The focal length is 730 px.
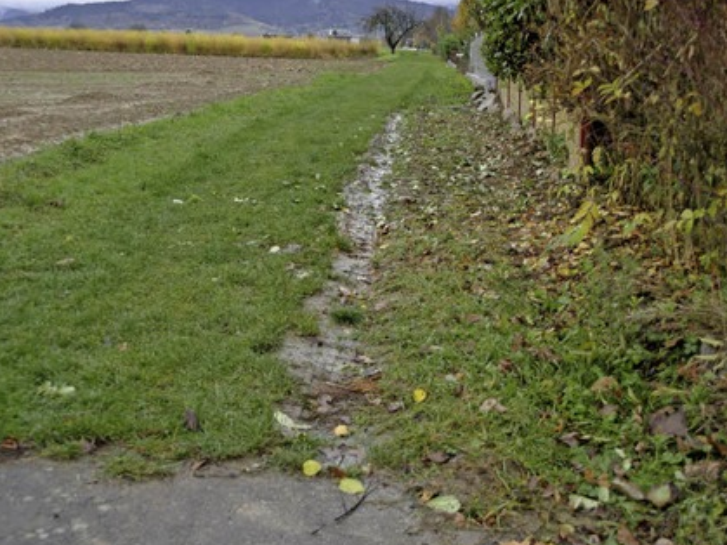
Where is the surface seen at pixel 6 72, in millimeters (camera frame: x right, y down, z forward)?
(-14697, -8250, 29954)

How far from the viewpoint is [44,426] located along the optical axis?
12.2 ft

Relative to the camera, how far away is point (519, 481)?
132 inches

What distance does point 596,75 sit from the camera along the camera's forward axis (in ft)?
20.8

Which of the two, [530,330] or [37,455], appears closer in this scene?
[37,455]

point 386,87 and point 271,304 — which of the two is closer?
point 271,304

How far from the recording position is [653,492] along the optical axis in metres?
3.16

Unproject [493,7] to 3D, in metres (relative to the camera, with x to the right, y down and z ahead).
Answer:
(1.92, -3.91, 10.67)

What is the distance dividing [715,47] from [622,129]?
2.39 metres

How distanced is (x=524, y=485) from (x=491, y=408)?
63 centimetres

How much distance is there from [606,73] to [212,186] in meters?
4.94

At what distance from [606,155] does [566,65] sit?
38.0 inches

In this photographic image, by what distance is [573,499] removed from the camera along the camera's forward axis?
127 inches

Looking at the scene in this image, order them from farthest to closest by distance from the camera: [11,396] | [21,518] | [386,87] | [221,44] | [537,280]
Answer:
1. [221,44]
2. [386,87]
3. [537,280]
4. [11,396]
5. [21,518]

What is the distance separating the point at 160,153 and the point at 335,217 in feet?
13.3

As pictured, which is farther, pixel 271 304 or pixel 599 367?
pixel 271 304

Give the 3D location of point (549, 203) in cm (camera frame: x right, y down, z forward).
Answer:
(194, -72, 762)

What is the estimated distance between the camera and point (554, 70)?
6754 mm

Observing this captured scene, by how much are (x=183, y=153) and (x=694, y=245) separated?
7.92 meters

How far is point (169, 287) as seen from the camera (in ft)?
18.4

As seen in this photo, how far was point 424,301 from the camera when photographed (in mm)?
5473

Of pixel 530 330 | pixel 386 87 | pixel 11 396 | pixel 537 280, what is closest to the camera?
pixel 11 396

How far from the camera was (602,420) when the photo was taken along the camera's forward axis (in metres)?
3.71
